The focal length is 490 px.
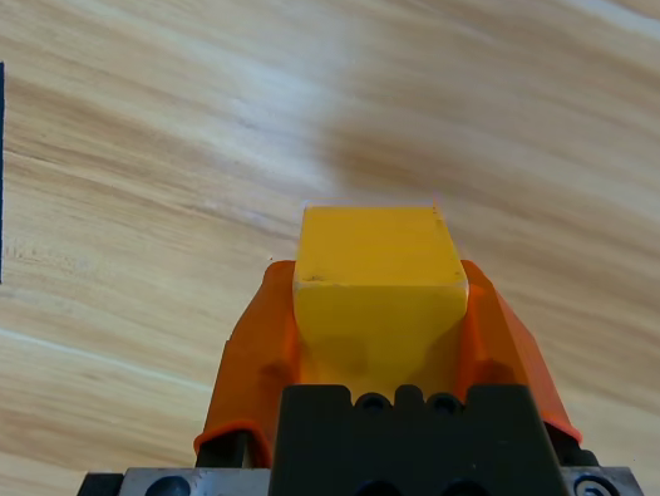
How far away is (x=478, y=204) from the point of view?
19.8cm

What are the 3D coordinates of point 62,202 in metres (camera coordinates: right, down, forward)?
(-0.114, -0.019, 0.213)

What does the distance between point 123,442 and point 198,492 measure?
23.1cm

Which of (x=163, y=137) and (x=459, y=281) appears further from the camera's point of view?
(x=163, y=137)

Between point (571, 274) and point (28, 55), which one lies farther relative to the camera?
point (571, 274)

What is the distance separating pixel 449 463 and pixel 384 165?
0.141 m

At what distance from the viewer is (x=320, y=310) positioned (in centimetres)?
11.4

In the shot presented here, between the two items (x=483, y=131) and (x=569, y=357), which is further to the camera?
(x=569, y=357)

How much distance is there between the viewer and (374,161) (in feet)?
0.635

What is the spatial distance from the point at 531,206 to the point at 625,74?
0.058 m

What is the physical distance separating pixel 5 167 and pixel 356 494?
20.9 cm

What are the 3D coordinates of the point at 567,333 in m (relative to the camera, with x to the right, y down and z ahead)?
(0.111, 0.040, 0.223)

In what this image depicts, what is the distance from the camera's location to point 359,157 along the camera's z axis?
0.635 feet

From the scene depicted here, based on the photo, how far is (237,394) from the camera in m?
0.097

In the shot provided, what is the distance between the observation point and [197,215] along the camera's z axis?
0.690 ft

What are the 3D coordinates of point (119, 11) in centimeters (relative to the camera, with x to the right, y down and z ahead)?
(-7.5, -8.4, 17.7)

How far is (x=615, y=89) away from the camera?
0.174 metres

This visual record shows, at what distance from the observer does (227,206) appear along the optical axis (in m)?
0.207

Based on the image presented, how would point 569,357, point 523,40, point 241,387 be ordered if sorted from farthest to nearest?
point 569,357, point 523,40, point 241,387

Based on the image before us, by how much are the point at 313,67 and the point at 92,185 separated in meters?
0.105

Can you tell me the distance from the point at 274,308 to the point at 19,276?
171 mm

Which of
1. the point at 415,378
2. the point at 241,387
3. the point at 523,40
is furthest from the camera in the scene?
the point at 523,40

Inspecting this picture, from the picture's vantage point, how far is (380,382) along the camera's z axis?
0.123m
